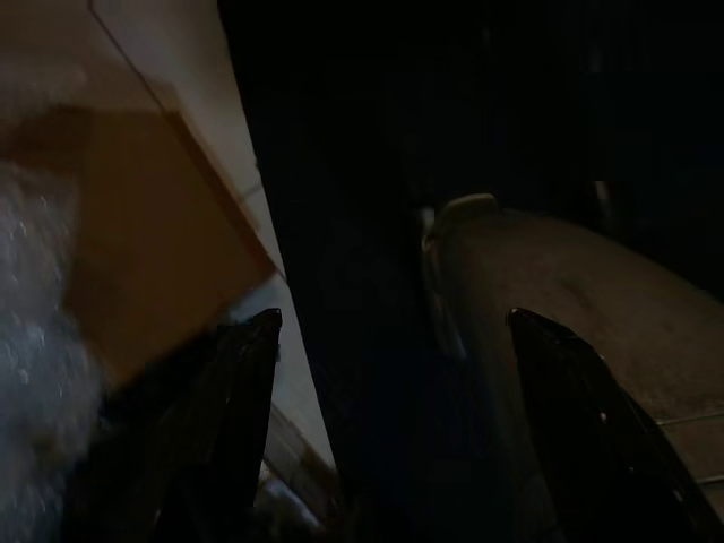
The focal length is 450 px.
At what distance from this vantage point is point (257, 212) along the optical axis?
25.39 inches

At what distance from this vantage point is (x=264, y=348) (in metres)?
0.096

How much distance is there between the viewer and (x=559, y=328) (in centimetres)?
9.5

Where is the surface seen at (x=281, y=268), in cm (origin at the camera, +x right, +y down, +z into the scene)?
(-12.6, -0.5, 67.8)

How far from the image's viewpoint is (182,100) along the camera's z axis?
0.599 m

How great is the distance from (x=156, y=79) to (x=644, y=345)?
647 mm

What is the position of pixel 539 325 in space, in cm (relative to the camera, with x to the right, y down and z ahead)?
(3.8, 1.2, 9.9)

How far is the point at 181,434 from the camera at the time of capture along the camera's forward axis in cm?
7.0

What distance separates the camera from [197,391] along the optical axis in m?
0.077

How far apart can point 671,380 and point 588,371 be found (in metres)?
0.048

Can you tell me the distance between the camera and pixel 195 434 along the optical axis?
0.070m

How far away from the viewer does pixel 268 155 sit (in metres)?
0.634

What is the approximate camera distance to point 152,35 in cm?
58.3

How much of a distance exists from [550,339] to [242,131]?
1.994ft

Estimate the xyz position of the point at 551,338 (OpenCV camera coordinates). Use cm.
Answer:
(3.8, 1.4, 9.2)
